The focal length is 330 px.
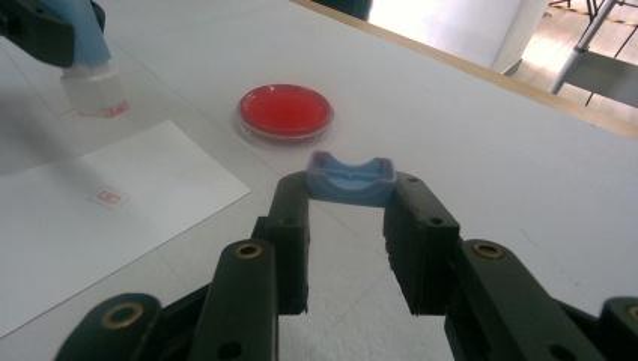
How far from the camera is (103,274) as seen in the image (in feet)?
0.54

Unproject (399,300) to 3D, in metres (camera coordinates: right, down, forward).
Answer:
(0.042, 0.063, 0.170)

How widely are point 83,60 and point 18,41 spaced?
0.078ft

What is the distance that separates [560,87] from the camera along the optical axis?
4.640 feet

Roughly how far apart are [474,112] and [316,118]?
17.1 centimetres

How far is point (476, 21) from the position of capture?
4.844 ft

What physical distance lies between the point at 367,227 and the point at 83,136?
21.7 cm

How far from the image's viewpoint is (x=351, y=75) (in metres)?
0.36

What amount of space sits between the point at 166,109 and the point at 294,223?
25.5 centimetres

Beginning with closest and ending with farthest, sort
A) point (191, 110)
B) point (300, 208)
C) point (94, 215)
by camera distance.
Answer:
point (300, 208) < point (94, 215) < point (191, 110)

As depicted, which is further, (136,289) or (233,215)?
(233,215)

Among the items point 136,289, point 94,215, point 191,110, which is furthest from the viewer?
point 191,110

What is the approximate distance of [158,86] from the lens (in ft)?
0.99

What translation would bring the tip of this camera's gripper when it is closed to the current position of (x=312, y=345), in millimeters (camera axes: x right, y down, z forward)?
(-12, 69, 36)

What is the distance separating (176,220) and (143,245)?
0.02 meters

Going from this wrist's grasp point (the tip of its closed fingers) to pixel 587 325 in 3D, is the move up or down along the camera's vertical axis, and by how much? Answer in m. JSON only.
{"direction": "down", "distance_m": 0.018}

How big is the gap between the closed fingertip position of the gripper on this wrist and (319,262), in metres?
0.08

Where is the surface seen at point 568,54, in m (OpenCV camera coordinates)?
(1.837, -0.922, 2.389)

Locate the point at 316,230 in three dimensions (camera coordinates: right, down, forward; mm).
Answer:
(-1, 31, 198)

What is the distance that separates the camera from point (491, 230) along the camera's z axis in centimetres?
21.2

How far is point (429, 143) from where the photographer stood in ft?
0.91

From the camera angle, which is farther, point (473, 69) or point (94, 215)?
point (473, 69)

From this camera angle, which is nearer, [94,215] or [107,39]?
[94,215]

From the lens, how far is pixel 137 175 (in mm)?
216

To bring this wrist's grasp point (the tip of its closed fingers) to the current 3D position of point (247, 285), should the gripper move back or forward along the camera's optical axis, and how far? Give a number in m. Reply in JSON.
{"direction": "back", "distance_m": 0.059}

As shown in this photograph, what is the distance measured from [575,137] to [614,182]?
6.3 cm

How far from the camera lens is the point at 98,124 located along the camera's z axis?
9.96 inches
